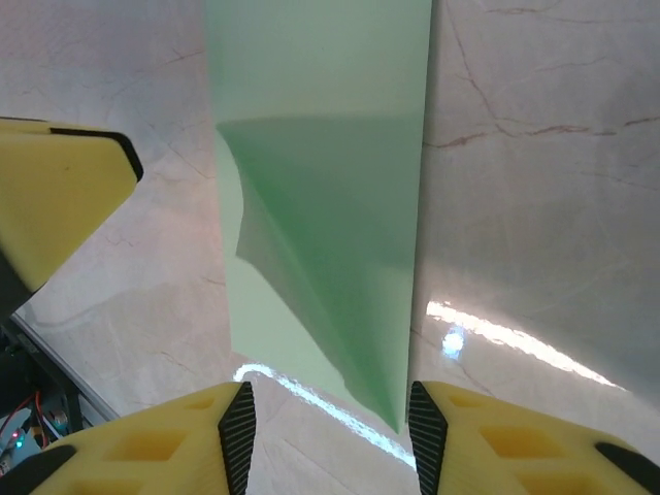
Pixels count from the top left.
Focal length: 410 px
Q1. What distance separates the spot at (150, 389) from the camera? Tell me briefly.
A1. The depth is 10.5 inches.

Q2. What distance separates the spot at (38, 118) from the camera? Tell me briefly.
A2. The depth is 10.9 inches.

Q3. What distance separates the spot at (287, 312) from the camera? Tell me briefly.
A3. The depth is 6.5 inches.

